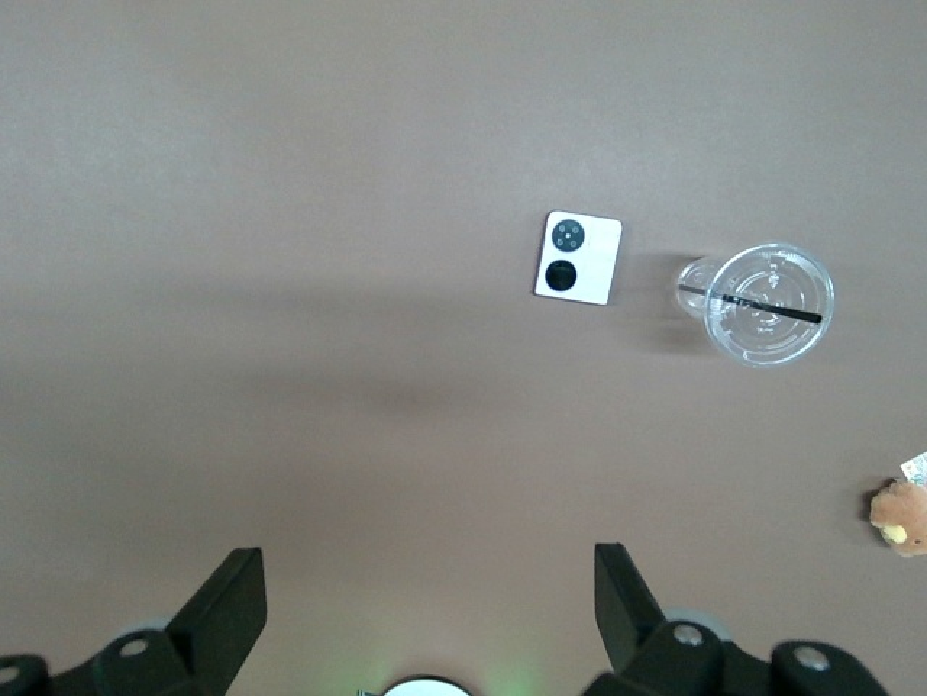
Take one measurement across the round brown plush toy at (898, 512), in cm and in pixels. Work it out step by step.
Actual span ≈ 7.6 cm
Edge pixels: (898, 482), (898, 553)
Span in pixels = 553 − 482 = 71 px
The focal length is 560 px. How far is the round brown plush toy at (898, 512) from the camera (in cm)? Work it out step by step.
Distance = focal length × actual span ÷ span in pixels = 560 × 7.6 ÷ 71 = 59.9 cm
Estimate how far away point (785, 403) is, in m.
0.587
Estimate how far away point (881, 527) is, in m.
0.592
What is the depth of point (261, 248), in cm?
59.0
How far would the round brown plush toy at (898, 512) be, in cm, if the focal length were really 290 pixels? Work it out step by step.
Distance = focal length × actual span ÷ span in pixels = 290 × 7.6 ÷ 71 = 31.0 cm
